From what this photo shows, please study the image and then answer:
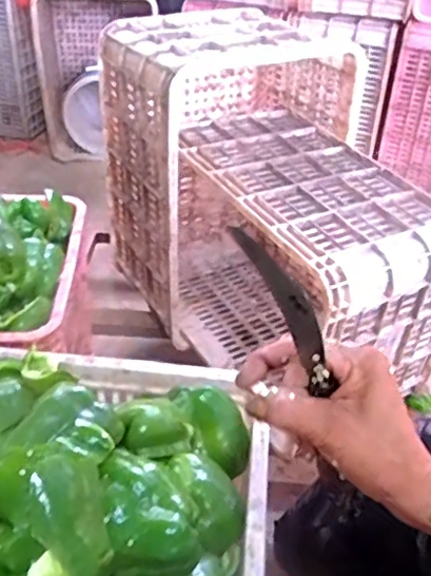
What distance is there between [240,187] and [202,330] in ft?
1.061

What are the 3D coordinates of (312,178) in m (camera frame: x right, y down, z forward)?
(0.147, -0.166, 0.955)

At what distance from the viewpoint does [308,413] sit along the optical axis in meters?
0.401

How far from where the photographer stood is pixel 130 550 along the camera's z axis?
474mm

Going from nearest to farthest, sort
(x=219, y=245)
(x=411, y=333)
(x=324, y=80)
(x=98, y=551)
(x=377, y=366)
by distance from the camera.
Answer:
(x=377, y=366), (x=98, y=551), (x=411, y=333), (x=324, y=80), (x=219, y=245)

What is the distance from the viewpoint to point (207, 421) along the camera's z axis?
0.652m

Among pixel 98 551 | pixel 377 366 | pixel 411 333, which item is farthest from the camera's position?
pixel 411 333

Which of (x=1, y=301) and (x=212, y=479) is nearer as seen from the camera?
(x=212, y=479)

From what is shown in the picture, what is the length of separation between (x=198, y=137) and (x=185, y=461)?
61.3 centimetres

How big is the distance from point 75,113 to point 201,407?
4.745 ft

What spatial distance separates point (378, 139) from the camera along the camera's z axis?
5.063 feet

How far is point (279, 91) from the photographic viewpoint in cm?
114.6

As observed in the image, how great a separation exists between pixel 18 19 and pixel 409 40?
1053 millimetres

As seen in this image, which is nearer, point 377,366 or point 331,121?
point 377,366

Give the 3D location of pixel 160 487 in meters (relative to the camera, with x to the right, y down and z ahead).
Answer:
(-0.045, 0.163, 0.514)

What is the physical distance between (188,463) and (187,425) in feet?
0.177

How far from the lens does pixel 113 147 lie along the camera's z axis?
44.42 inches

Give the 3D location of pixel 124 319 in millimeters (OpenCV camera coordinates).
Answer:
(-170, 58, 1180)

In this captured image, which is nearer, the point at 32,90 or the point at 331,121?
the point at 331,121

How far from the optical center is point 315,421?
398 mm

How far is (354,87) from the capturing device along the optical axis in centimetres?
100.9

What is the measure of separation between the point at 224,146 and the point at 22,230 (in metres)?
0.350

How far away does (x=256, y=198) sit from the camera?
892 millimetres
